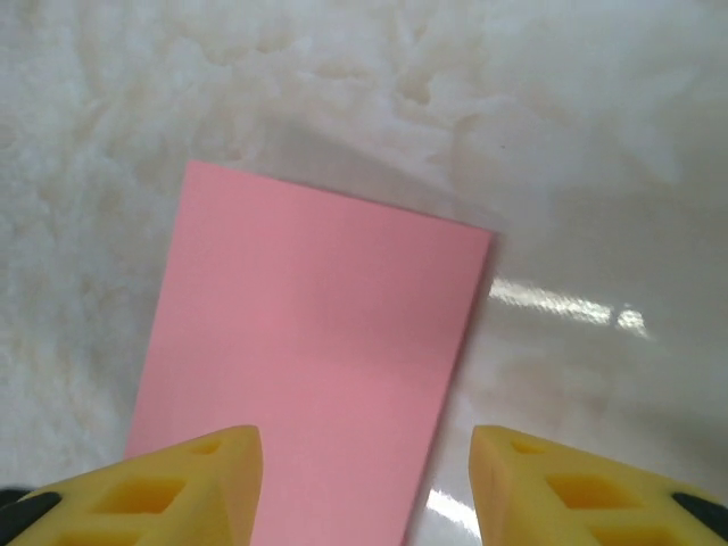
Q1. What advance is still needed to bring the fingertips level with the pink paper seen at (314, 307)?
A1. around 65 mm

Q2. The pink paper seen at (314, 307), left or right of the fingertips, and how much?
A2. left by 17 mm

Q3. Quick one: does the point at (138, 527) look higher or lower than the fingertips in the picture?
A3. lower

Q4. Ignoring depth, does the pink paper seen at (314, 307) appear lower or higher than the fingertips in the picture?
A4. higher

